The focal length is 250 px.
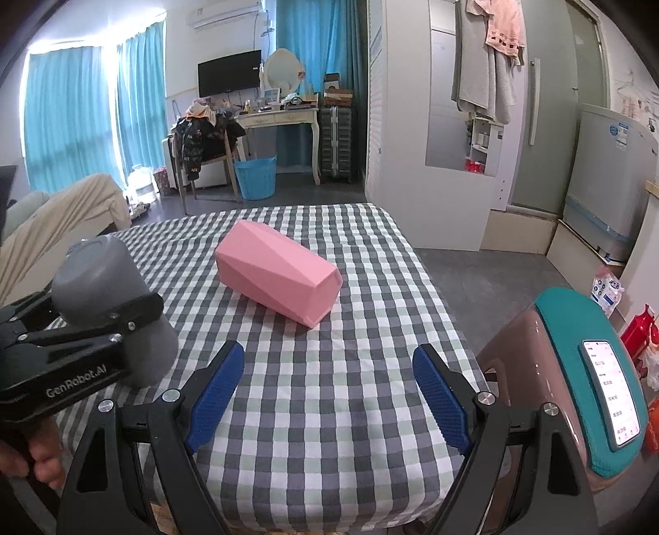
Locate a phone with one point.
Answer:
(610, 391)

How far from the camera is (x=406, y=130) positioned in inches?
36.53

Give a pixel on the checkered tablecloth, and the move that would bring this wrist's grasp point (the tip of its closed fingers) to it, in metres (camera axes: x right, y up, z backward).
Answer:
(321, 432), offset (-0.006, -0.057, -0.003)

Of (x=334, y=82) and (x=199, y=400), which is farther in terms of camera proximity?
(x=334, y=82)

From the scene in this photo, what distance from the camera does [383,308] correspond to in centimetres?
21.7

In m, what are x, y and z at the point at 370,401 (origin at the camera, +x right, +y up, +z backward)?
(0.026, -0.081, -0.149)

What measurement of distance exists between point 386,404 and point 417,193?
3.710ft

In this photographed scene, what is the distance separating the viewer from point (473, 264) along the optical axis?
1.187 meters

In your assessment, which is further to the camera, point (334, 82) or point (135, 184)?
point (135, 184)

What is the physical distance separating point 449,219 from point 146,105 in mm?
3667

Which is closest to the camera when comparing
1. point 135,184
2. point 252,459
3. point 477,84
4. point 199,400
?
point 199,400

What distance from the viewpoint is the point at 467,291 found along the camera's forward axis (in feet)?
3.350

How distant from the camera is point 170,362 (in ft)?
0.537

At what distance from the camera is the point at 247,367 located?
17.1 cm

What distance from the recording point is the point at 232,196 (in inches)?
80.96

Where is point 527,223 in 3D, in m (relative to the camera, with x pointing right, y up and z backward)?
(1.180, 0.321, -1.151)

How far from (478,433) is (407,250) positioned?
0.257 meters

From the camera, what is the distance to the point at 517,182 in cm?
104.3

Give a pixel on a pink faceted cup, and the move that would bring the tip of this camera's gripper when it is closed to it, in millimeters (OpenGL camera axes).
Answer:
[280,272], offset (-36, 40, -52)

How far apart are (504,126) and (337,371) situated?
1355 mm
